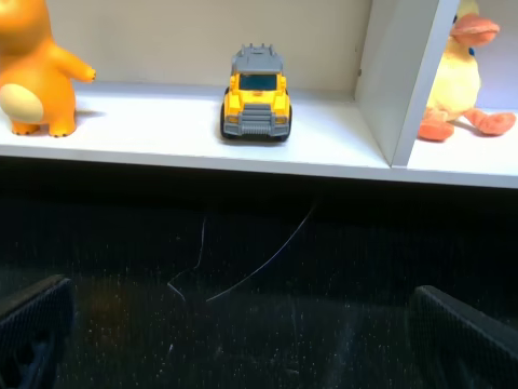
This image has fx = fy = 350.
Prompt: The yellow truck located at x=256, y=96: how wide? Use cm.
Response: 5.3 centimeters

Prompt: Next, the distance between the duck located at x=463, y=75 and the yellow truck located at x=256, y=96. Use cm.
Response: 19.9 centimeters

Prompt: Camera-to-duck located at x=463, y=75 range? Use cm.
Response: 32.0 centimeters

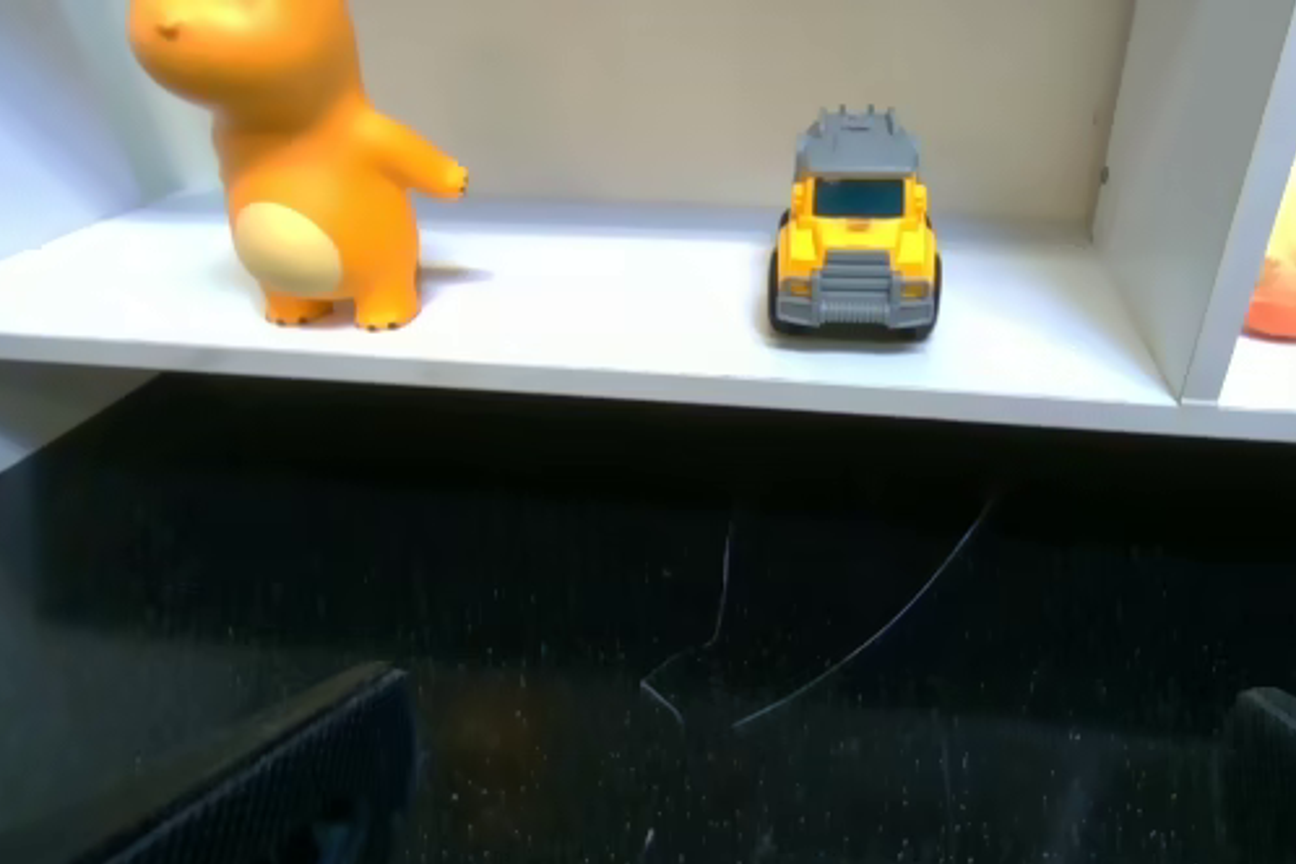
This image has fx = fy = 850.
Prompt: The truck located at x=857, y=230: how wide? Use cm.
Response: 5.3 centimeters

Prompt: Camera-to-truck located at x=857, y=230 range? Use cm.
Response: 29.1 centimeters

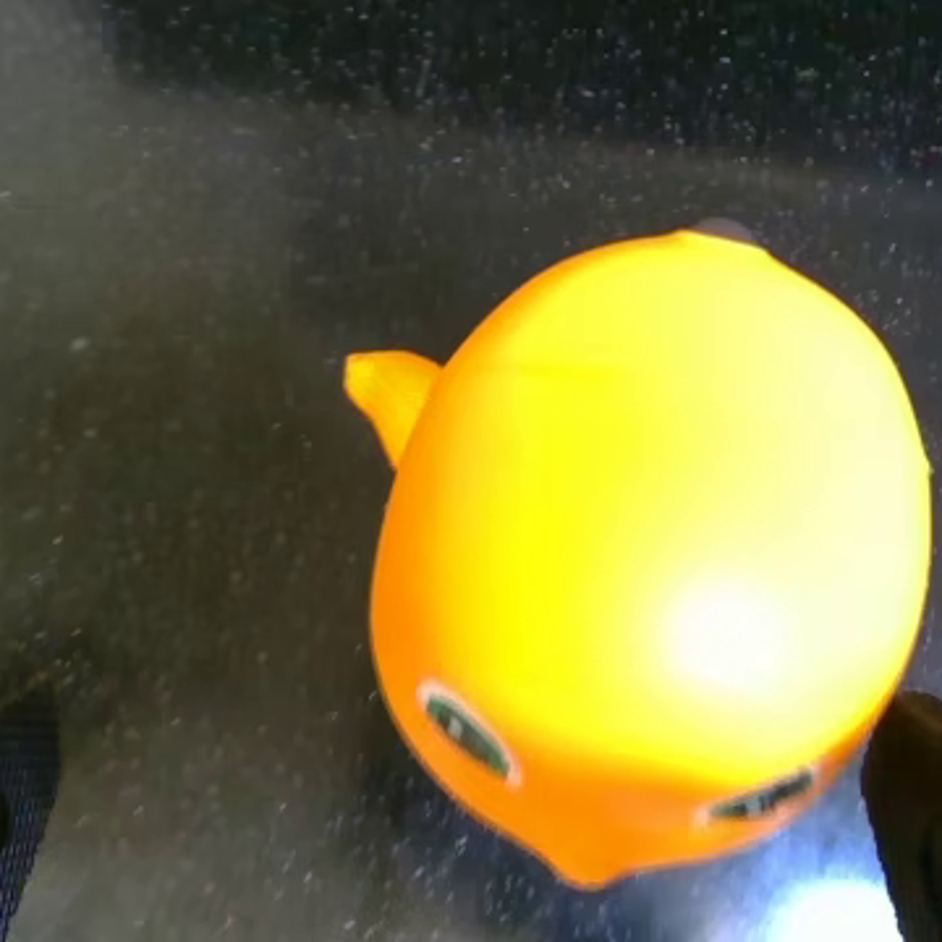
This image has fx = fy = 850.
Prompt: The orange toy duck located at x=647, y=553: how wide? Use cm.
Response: 5.7 centimeters

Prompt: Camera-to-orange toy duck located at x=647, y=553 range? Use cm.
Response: 7.3 centimeters

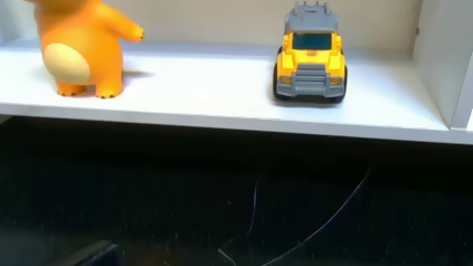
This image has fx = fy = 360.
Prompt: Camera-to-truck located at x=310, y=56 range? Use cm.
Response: 29.0 centimeters

